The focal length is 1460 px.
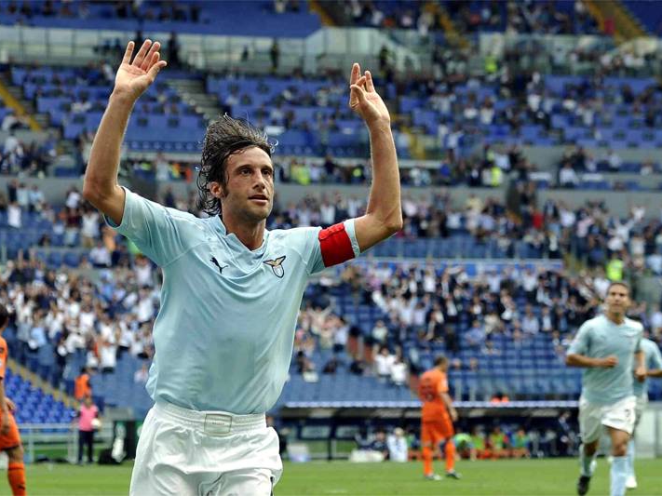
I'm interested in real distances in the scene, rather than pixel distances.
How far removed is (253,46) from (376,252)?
13.6 metres

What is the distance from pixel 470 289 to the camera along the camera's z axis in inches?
1578

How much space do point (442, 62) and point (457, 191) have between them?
10344 millimetres

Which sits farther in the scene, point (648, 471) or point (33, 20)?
point (33, 20)

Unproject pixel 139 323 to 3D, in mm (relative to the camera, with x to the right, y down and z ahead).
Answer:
(-4558, 1792, 34595)

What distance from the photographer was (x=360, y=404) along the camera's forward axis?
33.4 meters

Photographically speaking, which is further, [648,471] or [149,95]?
[149,95]

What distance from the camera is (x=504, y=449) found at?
113ft

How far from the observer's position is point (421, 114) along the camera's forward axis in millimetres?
50272

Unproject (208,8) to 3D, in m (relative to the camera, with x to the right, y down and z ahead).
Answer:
(-4.68, -9.11, 55.44)

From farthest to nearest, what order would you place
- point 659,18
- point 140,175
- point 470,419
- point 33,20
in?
point 659,18 > point 33,20 > point 140,175 > point 470,419

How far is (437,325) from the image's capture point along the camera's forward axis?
38082mm

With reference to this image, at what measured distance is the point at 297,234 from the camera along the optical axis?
6347 millimetres

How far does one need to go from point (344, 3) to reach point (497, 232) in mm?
16854

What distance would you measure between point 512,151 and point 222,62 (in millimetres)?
11570

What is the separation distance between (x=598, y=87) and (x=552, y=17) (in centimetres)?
598

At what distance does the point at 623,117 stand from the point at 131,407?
25.8 meters

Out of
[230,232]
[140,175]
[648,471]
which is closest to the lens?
[230,232]

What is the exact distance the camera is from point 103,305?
1368 inches

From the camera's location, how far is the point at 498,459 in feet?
110

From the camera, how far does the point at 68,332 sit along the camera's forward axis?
1306 inches

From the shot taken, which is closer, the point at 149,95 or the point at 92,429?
the point at 92,429

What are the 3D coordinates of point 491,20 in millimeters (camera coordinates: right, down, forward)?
(6372, -9039, 58013)
